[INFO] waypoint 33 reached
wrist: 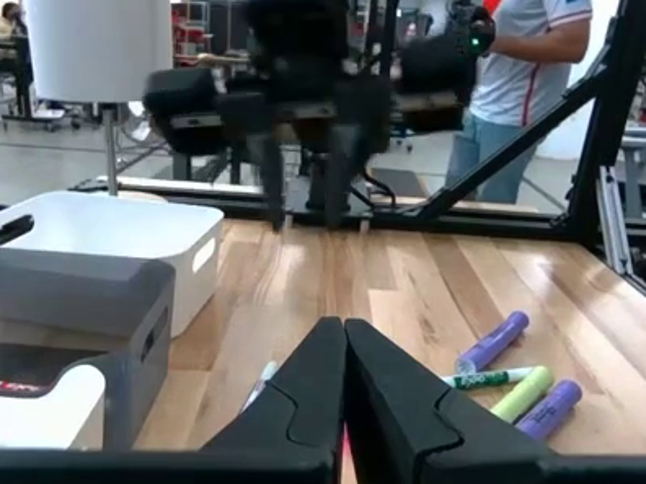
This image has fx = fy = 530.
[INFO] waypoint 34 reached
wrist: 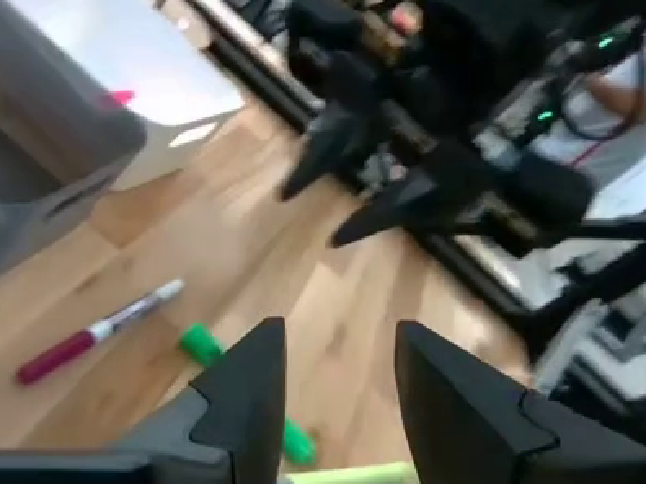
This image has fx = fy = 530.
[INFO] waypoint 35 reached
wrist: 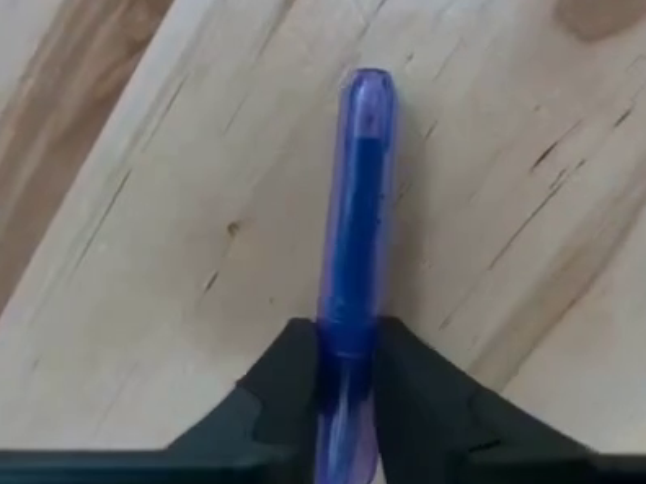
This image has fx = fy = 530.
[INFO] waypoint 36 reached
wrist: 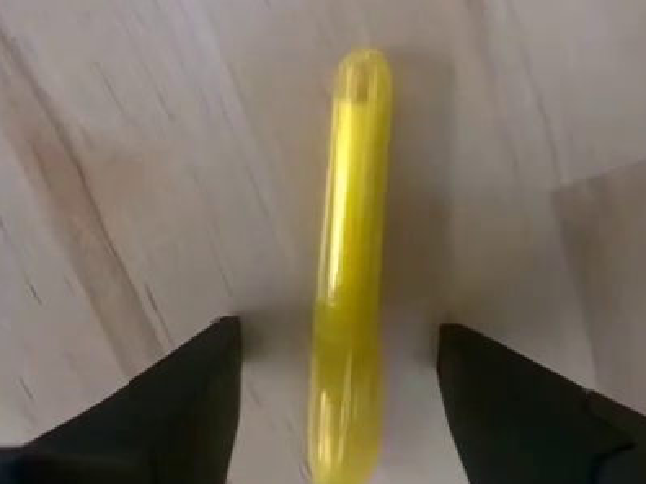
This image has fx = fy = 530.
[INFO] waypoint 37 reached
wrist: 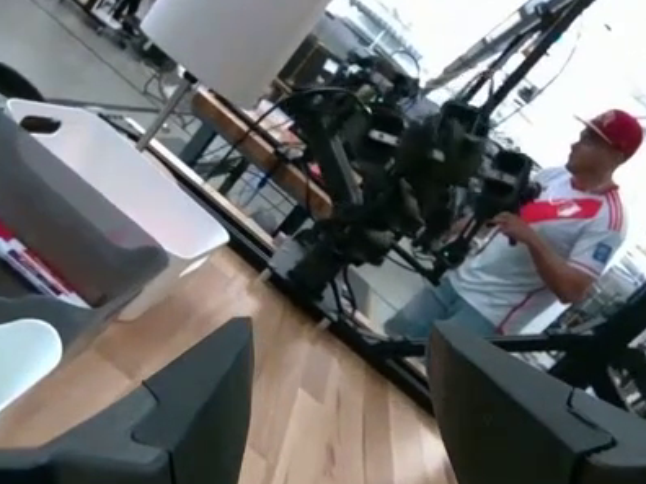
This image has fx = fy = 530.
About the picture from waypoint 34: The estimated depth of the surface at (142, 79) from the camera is 49.8 cm.
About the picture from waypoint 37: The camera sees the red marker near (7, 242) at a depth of 38.4 cm.
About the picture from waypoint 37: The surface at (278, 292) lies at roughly 74.5 cm from the camera.
